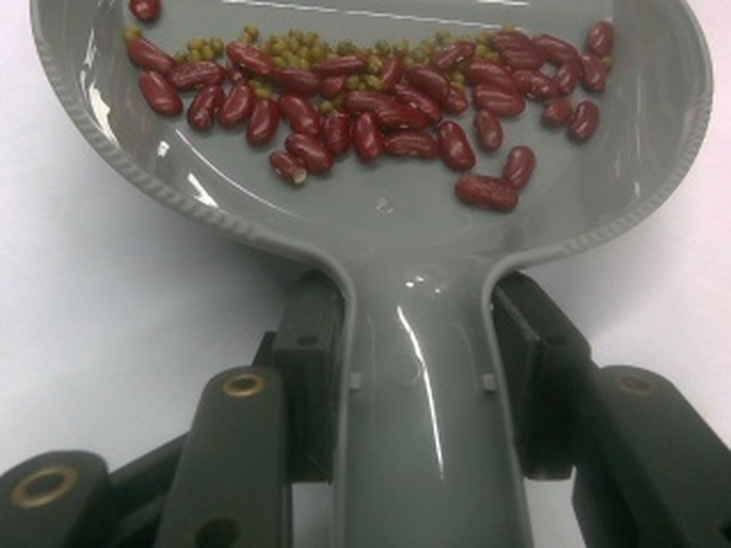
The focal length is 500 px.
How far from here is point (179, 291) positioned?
13.2 cm

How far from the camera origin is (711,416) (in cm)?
13.1

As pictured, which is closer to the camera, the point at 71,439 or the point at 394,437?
the point at 394,437

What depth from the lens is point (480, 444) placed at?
0.076 m

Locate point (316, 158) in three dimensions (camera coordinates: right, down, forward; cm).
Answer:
(-1.3, -3.1, 13.4)

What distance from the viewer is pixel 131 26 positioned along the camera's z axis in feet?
0.479

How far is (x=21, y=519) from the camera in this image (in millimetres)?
49

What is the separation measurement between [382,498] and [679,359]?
4.27 inches

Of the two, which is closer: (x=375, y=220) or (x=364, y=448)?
(x=364, y=448)

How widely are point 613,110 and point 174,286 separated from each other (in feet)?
0.458

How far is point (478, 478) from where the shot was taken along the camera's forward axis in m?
0.073

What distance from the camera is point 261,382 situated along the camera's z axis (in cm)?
6.9

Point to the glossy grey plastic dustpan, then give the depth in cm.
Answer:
(416, 229), 13.1 cm

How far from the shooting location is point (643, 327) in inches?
5.61

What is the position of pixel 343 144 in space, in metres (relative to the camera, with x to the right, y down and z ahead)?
(-0.006, -0.037, 0.141)

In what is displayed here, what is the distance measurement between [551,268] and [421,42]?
0.292 ft

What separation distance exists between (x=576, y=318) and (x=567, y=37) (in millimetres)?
102

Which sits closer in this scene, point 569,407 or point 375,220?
point 569,407
